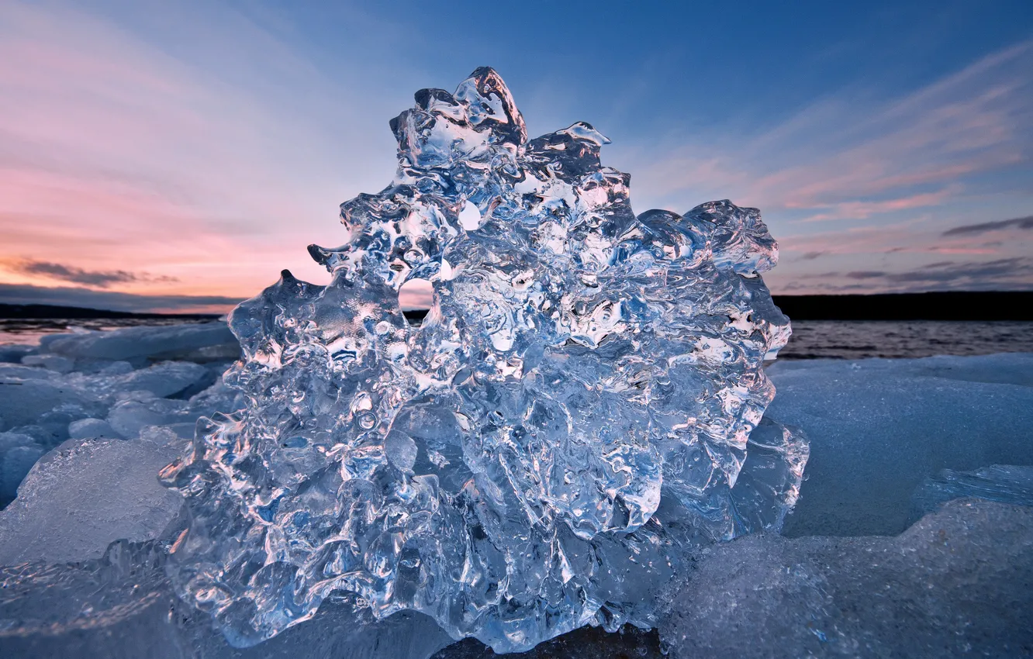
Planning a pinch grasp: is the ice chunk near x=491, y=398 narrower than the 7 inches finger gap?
nope

